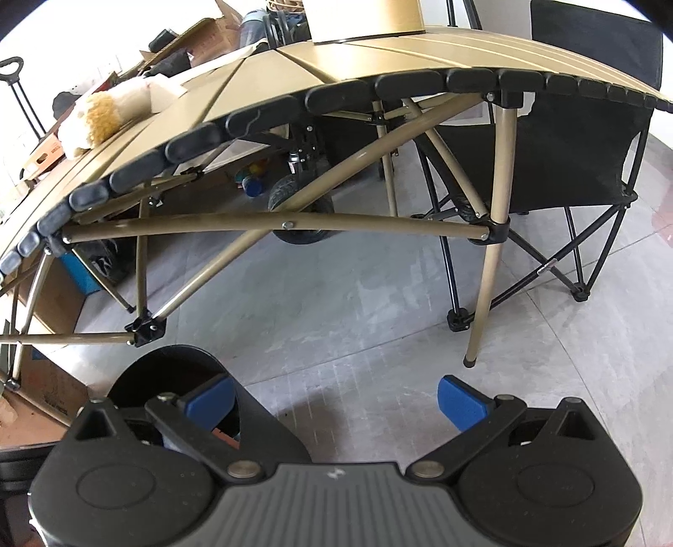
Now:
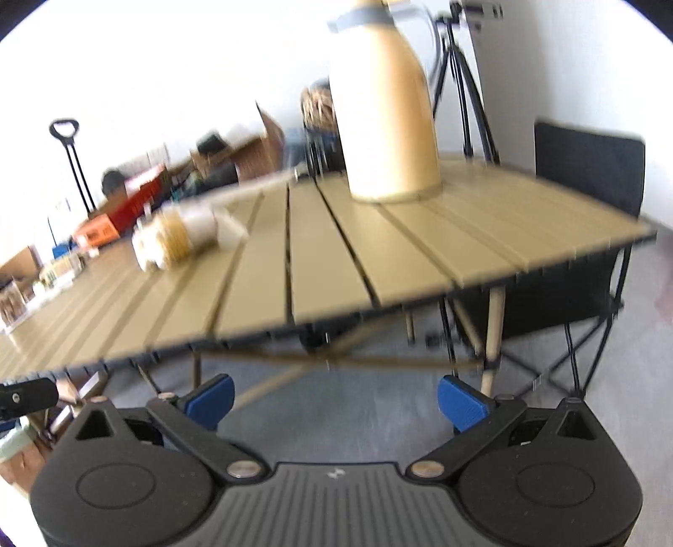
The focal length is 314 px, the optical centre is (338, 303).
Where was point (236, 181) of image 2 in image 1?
[189, 67]
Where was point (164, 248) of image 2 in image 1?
[88, 127]
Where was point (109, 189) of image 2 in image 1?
[60, 111]
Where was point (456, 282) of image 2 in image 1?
[462, 69]
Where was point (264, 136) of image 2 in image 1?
[218, 17]
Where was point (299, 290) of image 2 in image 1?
[224, 103]
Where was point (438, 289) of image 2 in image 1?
[435, 72]
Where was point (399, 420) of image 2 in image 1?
[386, 308]
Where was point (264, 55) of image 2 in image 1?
out of view
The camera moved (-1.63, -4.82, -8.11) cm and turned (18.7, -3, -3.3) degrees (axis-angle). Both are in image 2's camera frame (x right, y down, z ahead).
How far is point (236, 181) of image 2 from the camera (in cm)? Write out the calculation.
Match in image 1: (189, 67)
Lens distortion: too large to triangulate
Depth by eye ≈ 72.6 cm
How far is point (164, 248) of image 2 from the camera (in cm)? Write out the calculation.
Match in image 1: (88, 127)
Lens distortion: too large to triangulate
Depth by eye ≈ 34.2 cm
